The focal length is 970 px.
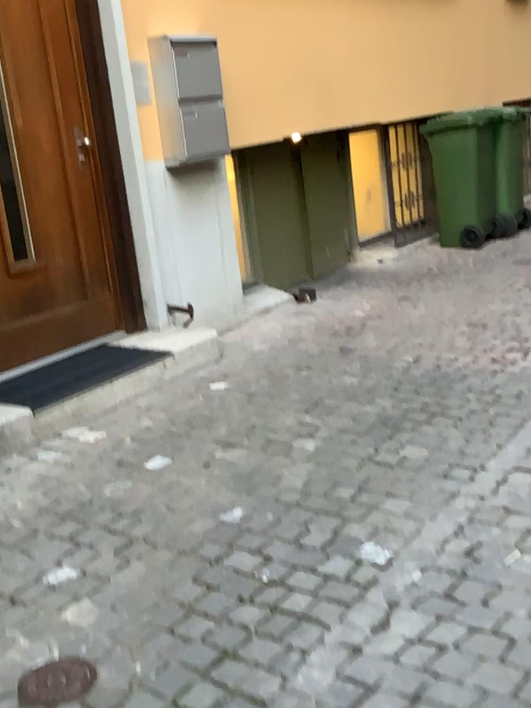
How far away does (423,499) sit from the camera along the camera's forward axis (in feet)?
10.4

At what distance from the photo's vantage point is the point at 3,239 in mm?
4457

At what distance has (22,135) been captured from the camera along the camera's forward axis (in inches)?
179

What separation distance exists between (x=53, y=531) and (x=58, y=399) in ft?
3.94

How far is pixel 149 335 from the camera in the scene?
4961 millimetres

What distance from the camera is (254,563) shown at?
2837 mm

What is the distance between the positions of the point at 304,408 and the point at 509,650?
186 centimetres

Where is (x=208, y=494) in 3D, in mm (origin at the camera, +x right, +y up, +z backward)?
(-193, -479, -3298)

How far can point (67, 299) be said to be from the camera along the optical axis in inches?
190

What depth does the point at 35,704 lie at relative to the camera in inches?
88.5

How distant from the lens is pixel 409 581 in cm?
266

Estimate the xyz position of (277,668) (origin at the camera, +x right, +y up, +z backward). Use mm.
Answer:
(27, -750, -2333)

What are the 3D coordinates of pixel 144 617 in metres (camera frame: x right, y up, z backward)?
(-0.32, -0.70, -2.59)

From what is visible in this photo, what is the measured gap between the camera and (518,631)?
2.36m
